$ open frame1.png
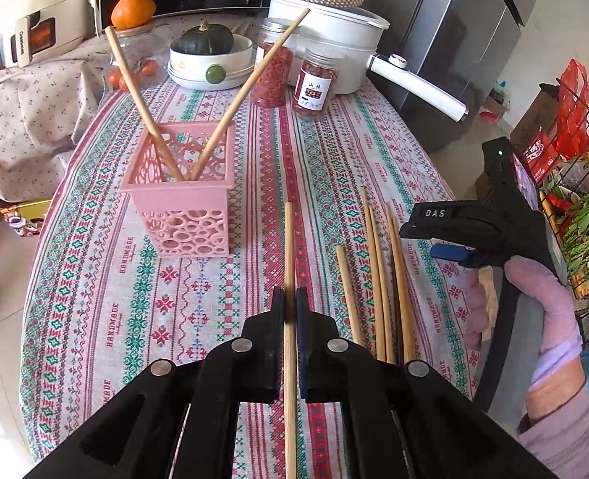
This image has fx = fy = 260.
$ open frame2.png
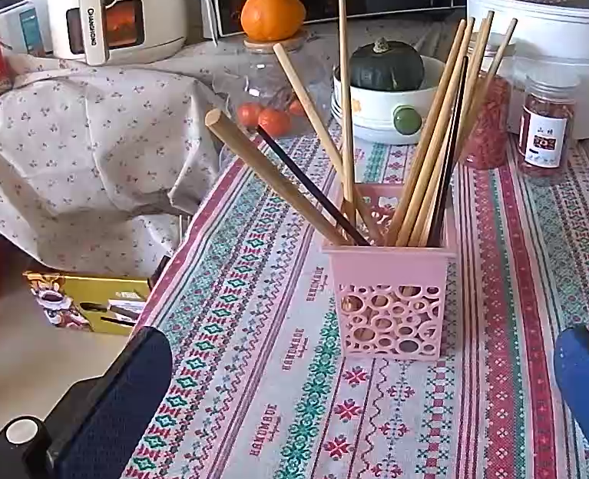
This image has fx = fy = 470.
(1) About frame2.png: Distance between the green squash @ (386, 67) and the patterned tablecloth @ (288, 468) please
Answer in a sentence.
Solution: In the real scene, the green squash @ (386, 67) and the patterned tablecloth @ (288, 468) are separated by 454 millimeters, point to point.
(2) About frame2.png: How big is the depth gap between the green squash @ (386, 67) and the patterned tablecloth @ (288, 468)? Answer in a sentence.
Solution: The distance from the camera to the green squash @ (386, 67) exceeds that to the patterned tablecloth @ (288, 468) by 272 millimeters.
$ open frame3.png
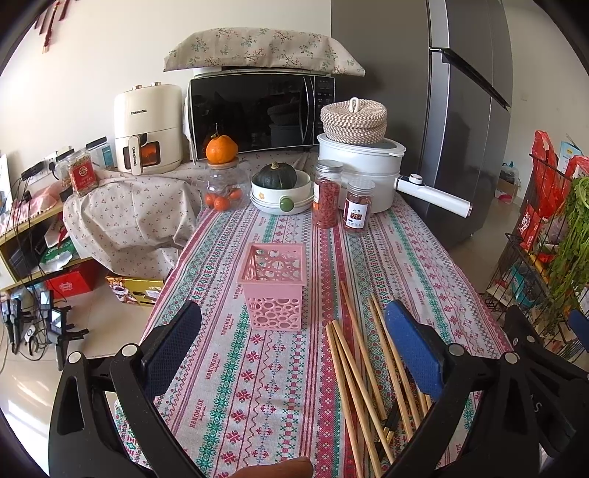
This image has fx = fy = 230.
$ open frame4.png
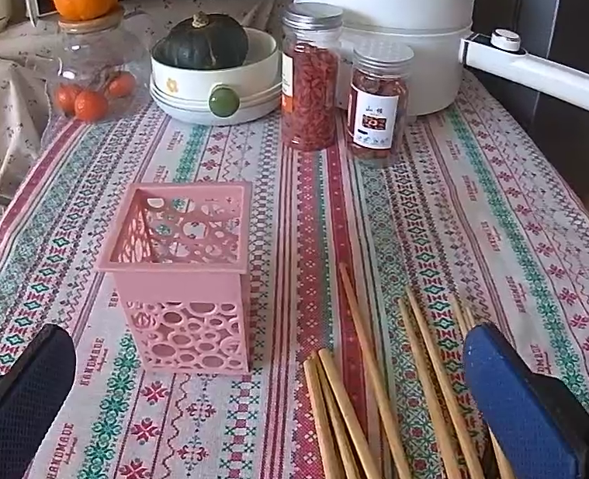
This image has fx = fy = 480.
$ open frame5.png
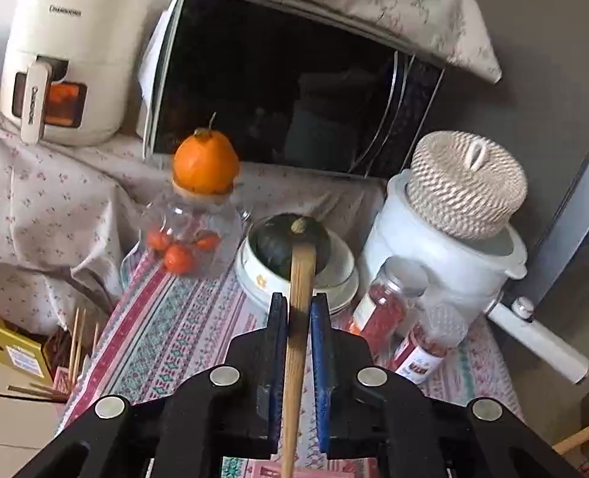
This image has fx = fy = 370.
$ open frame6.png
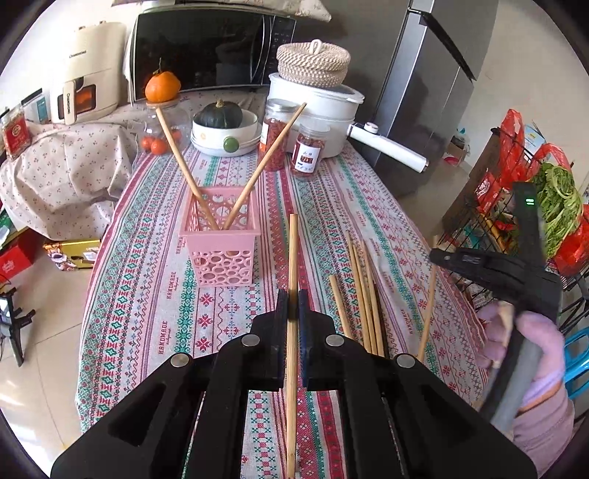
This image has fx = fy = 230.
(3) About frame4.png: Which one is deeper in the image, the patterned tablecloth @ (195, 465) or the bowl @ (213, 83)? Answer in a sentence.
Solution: Seen from the camera, of the bowl @ (213, 83) and the patterned tablecloth @ (195, 465) the further one is the bowl.
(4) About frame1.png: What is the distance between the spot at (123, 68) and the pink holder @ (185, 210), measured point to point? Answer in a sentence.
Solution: The direct distance between the spot at (123, 68) and the pink holder @ (185, 210) works out to 134 millimeters.
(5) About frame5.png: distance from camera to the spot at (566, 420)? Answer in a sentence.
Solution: The z-distance from the camera to the spot at (566, 420) is 860 millimeters.
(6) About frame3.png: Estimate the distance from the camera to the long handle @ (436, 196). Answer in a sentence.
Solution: Looking through the camera, the long handle @ (436, 196) is about 467 millimeters away.
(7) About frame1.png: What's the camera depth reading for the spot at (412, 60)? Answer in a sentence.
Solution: The range from the camera to the spot at (412, 60) is 461 millimeters.
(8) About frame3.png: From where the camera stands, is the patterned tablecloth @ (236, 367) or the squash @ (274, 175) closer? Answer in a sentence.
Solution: Weighing the patterned tablecloth @ (236, 367) against the squash @ (274, 175) for camera distance, the nearer is the patterned tablecloth.
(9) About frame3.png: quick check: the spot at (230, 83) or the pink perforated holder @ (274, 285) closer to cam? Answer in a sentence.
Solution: Of the spot at (230, 83) and the pink perforated holder @ (274, 285), the lower depth value goes to the pink perforated holder @ (274, 285).
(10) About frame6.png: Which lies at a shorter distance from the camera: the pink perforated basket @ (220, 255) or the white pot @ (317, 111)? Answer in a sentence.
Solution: Comparing the pink perforated basket @ (220, 255) with the white pot @ (317, 111), the nearer to the camera is the pink perforated basket.
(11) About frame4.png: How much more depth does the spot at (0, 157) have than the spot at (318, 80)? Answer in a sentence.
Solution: The spot at (0, 157) is more remote from the camera than the spot at (318, 80) by 157 millimeters.
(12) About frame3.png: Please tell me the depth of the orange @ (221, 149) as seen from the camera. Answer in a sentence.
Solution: The camera is separated from the orange @ (221, 149) by 499 millimeters.
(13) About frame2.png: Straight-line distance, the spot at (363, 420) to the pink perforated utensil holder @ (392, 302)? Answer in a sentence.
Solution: Measured point to point, the spot at (363, 420) and the pink perforated utensil holder @ (392, 302) are 80 millimeters apart.
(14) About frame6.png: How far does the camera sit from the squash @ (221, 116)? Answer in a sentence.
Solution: Looking through the camera, the squash @ (221, 116) is about 416 millimeters away.
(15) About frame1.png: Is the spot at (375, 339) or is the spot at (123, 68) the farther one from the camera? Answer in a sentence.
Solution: Given the spot at (375, 339) and the spot at (123, 68), the farther one from the lens is the spot at (375, 339).
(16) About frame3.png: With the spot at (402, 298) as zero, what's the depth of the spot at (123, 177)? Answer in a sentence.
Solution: The offset in depth of the spot at (123, 177) relative to the spot at (402, 298) is 195 millimeters.
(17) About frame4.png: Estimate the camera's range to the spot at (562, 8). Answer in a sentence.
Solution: The spot at (562, 8) sits 531 millimeters from the camera.
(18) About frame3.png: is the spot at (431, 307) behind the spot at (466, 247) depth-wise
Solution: nope
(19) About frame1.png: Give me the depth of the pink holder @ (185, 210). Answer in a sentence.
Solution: The pink holder @ (185, 210) lies at roughly 170 millimeters from the camera.
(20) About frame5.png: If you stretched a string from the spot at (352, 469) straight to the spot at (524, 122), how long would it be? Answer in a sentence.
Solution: The Euclidean distance from the spot at (352, 469) to the spot at (524, 122) measures 665 millimeters.
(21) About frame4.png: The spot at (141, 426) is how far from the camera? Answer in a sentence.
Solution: The spot at (141, 426) sits 270 millimeters from the camera.
